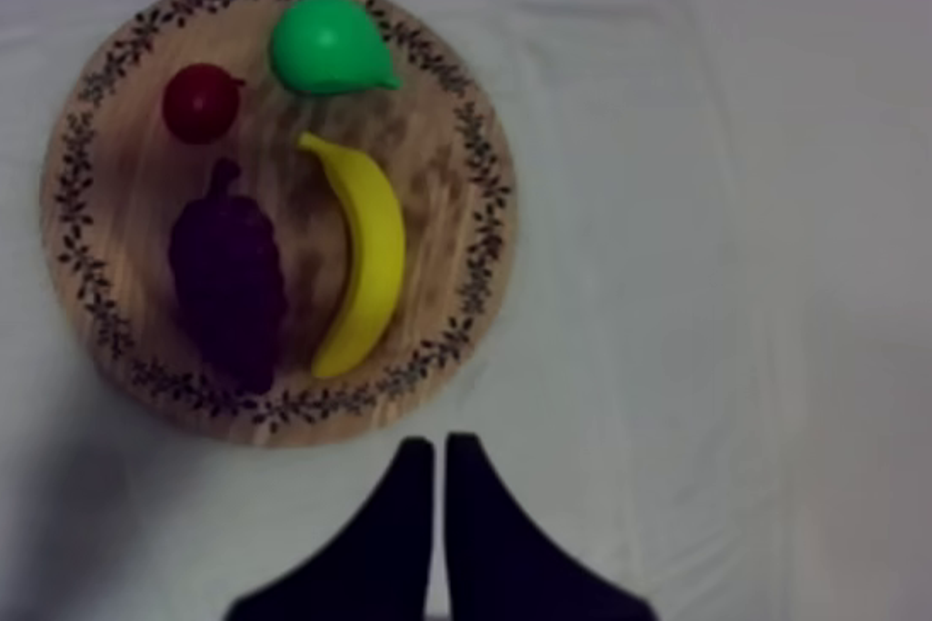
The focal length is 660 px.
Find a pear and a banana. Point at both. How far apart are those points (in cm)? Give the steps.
Pear: at (325, 48), depth: about 35.5 cm
Banana: at (359, 271), depth: about 37.7 cm
Difference across the image: about 13.0 cm
Depth difference = 37.7 - 35.5 = 2.2 cm
Total distance = sqrt(difference across the image^2 + depth difference^2) = sqrt(13.0^2 + 2.2^2) = 13.2 cm
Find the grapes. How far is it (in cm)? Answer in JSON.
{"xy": [227, 288], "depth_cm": 33.0}
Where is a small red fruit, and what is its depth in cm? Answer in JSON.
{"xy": [199, 106], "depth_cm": 33.5}
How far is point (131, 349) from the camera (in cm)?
34.0
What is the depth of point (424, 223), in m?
0.423
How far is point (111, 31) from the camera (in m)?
0.345
